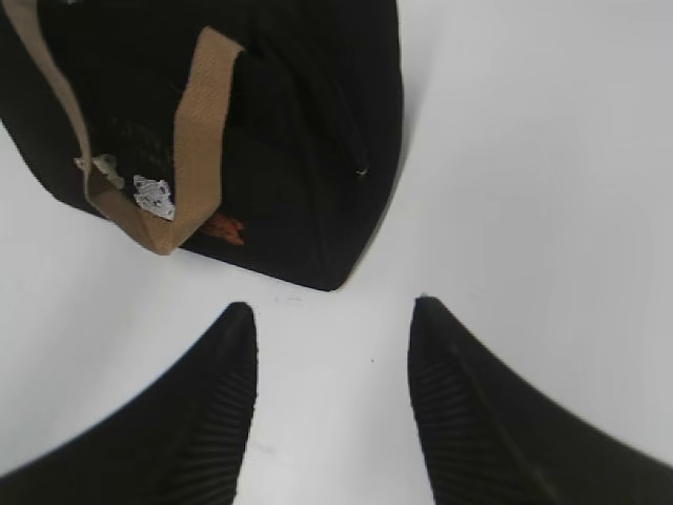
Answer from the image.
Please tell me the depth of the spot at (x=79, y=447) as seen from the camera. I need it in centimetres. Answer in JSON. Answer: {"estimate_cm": 6.6}
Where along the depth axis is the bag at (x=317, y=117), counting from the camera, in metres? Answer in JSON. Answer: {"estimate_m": 0.258}
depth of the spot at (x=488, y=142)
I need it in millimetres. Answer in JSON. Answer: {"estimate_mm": 406}
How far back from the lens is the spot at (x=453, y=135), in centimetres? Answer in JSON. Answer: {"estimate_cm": 41.1}
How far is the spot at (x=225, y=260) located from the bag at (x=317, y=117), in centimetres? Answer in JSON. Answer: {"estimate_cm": 15.3}
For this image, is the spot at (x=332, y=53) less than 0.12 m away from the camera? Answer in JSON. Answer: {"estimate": false}
